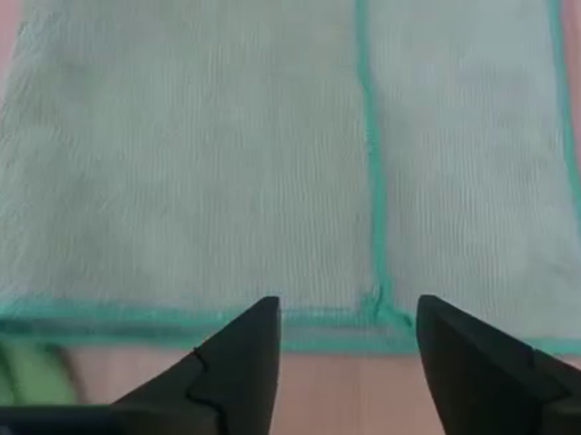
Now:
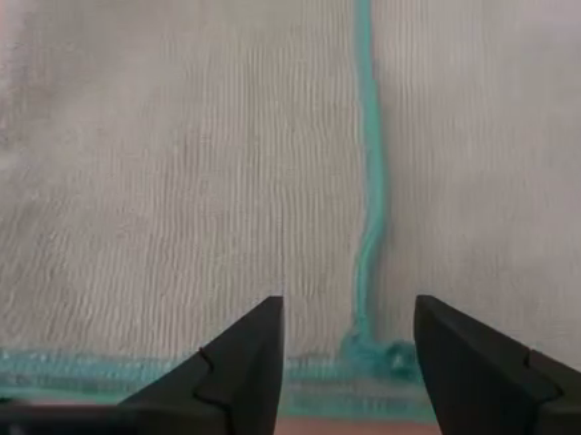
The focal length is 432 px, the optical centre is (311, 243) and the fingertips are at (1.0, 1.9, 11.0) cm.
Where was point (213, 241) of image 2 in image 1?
[247, 218]
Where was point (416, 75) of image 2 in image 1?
[401, 89]
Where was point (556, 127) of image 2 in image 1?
[498, 143]
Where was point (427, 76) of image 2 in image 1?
[409, 91]
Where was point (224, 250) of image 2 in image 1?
[257, 226]
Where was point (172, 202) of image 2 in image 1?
[208, 182]
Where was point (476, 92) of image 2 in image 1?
[445, 109]
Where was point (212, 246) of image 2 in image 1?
[247, 222]
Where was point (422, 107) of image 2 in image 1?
[405, 117]
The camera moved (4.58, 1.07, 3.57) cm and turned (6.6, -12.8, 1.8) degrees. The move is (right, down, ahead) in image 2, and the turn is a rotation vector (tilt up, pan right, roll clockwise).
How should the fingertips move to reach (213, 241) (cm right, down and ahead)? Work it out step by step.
Match in image 1: (247, 218)
Lens distortion: small
Corrected for the turn = (247, 218) rotated by (-6.6, 12.8, -1.8) degrees = (344, 269)
Parallax in x = 344 - 213 = 131 px
Pixels from centre = 344 - 311 = 33 px
Depth = (focal length · move right - pixels from centre · move ahead) / parallax = (432 · 4.58 - 33 · 3.57) / 131 = (1978.56 - 117.81) / 131 = 1860.75 / 131 = 14.2 cm
Right of the camera = (x - centre x) · depth / focal length = (213 - 311) · 14.2 / 432 = -3.2 cm
Down from the camera = (y - centre y) · depth / focal length = (241 - 243) · 14.2 / 432 = -0.1 cm
From the fingertips = (right, down, depth) - fingertips = (-3.2, -0.1, 14.2) - (1.0, 1.9, 11.0) = (-4.2, -2.0, 3.2) cm
Between the fingers? no
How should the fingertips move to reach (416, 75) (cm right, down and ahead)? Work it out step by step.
Match in image 1: (401, 89)
Lens distortion: small
Corrected for the turn = (401, 89) rotated by (-6.6, 12.8, -1.8) degrees = (499, 130)
Parallax in x = 499 - 416 = 83 px
Pixels from centre = 499 - 311 = 188 px
Depth = (focal length · move right - pixels from centre · move ahead) / parallax = (432 · 4.58 - 188 · 3.57) / 83 = (1978.56 - 671.16) / 83 = 1307.4 / 83 = 15.8 cm
Right of the camera = (x - centre x) · depth / focal length = (416 - 311) · 15.8 / 432 = 3.8 cm
Down from the camera = (y - centre y) · depth / focal length = (75 - 243) · 15.8 / 432 = -6.1 cm
From the fingertips = (right, down, depth) - fingertips = (3.8, -6.1, 15.8) - (1.0, 1.9, 11.0) = (2.8, -8.0, 4.8) cm
Between the fingers? no
